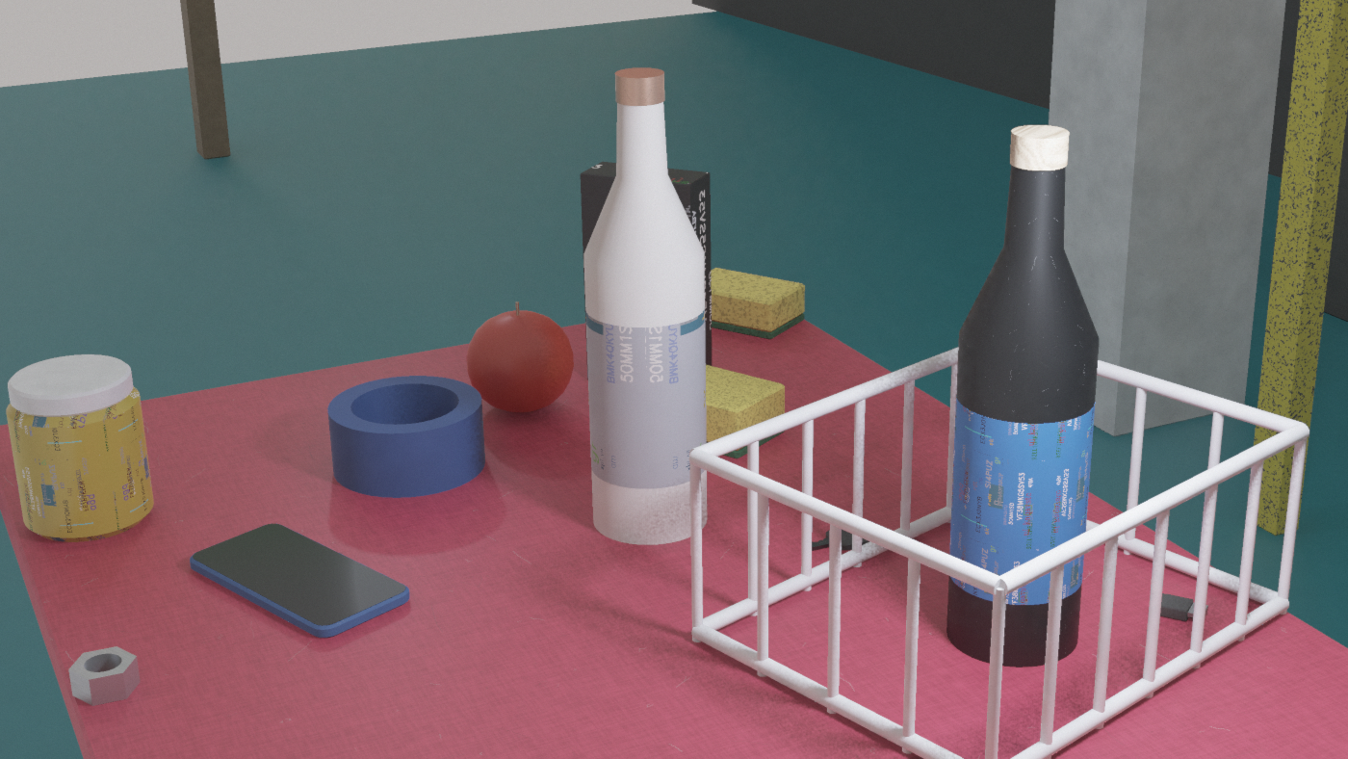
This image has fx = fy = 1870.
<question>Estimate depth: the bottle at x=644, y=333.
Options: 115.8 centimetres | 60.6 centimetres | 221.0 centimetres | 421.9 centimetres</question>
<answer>115.8 centimetres</answer>
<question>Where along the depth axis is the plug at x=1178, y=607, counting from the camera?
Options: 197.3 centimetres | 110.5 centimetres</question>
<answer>110.5 centimetres</answer>
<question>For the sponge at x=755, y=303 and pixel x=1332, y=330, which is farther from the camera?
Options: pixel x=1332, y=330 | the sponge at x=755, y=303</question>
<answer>pixel x=1332, y=330</answer>
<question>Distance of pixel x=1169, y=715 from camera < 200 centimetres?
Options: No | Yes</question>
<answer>Yes</answer>
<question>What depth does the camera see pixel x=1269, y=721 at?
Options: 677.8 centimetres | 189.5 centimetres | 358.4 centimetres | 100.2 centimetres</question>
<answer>100.2 centimetres</answer>
